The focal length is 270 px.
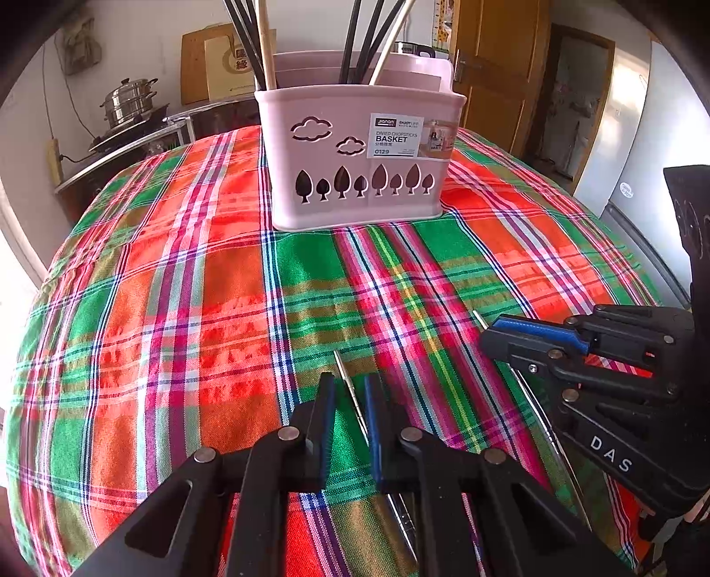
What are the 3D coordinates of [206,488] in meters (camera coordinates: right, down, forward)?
(-0.037, 0.046, 0.052)

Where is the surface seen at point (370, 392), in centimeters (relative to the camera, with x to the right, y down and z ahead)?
(0.7, 3.2, 10.3)

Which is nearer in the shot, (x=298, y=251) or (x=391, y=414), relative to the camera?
(x=391, y=414)

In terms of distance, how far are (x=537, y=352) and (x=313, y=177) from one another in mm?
175

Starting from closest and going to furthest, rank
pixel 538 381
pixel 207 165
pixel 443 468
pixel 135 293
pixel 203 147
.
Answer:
pixel 443 468 < pixel 538 381 < pixel 135 293 < pixel 207 165 < pixel 203 147

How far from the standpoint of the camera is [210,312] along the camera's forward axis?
0.149 m

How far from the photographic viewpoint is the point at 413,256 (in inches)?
7.26

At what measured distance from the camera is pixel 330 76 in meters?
0.144

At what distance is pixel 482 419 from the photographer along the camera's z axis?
117mm

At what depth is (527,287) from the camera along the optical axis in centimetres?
17.3

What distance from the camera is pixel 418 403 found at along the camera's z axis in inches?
4.87

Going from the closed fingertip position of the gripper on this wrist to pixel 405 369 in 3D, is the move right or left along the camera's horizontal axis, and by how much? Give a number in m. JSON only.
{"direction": "right", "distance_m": 0.027}

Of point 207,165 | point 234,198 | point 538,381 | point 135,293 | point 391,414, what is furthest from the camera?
point 207,165

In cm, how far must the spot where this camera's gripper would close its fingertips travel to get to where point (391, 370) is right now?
2.1

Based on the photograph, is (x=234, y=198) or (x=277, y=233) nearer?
(x=277, y=233)

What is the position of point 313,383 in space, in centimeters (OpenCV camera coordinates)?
(-1.9, 3.5, 12.8)

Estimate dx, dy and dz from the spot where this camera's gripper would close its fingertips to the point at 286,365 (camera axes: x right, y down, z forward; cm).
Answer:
(-3.2, -0.7, 0.3)

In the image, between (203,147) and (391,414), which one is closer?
(391,414)

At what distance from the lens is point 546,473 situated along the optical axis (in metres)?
0.096

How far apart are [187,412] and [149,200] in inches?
10.96

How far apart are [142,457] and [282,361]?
0.096 meters

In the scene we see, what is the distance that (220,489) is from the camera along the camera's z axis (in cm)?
5.8

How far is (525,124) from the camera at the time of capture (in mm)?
1184

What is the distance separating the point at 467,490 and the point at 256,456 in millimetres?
60

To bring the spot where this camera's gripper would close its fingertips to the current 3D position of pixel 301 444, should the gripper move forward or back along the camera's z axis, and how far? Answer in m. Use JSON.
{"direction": "back", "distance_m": 0.057}

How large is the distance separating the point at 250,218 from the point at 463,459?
218mm

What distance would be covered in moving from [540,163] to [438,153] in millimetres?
3567
